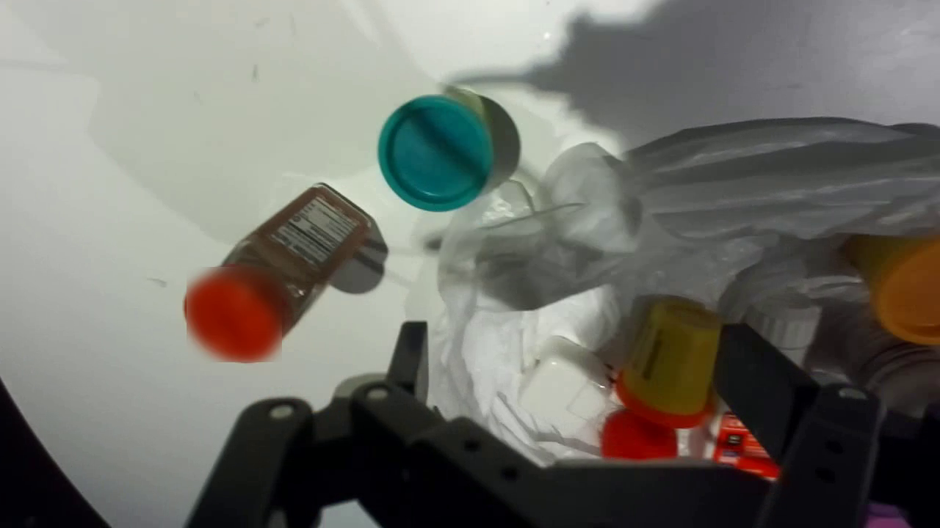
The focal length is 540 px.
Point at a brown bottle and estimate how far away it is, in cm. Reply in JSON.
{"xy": [250, 299], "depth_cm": 22.4}
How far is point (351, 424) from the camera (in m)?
0.111
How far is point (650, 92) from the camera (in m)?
0.257
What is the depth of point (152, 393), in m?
0.447
